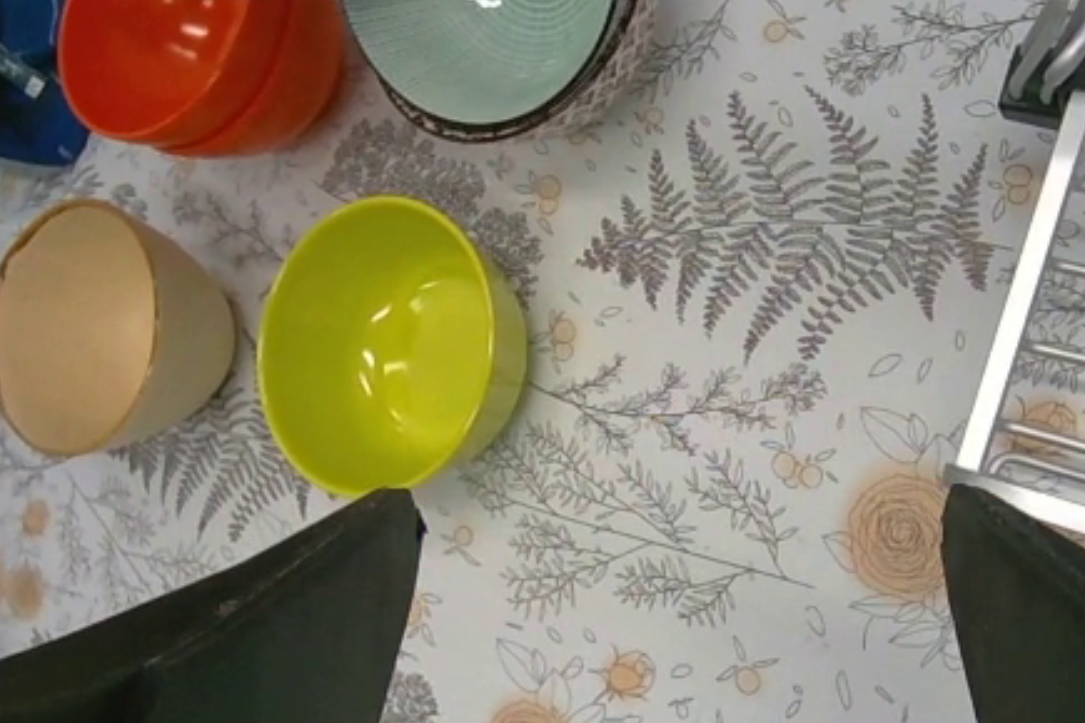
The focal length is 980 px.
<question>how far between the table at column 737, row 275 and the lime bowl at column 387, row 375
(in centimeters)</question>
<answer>That's roughly 15.7 centimeters.</answer>
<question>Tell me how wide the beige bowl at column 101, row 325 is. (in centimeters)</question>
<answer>About 10.9 centimeters.</answer>
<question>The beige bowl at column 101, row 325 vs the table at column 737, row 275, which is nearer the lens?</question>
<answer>Should be the table.</answer>
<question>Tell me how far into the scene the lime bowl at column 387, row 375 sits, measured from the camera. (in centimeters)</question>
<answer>I'd say 41.2 centimeters.</answer>
